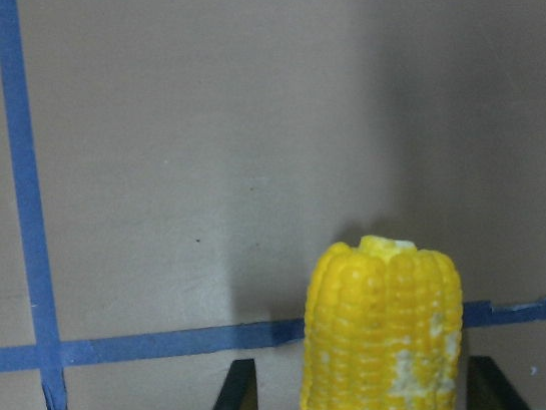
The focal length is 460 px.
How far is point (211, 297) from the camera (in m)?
0.183
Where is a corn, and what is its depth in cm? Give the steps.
Pixel: (384, 310)
Opposite edges: (305, 341), (459, 350)
Apparent size = sqrt((459 - 305)^2 + (350 - 341)^2) = 154 px
True size: about 4.8 cm
Depth = focal length * true size / apparent size = 460 * 4.8 / 154 = 14.3 cm
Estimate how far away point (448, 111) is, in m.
0.179
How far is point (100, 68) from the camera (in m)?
0.182
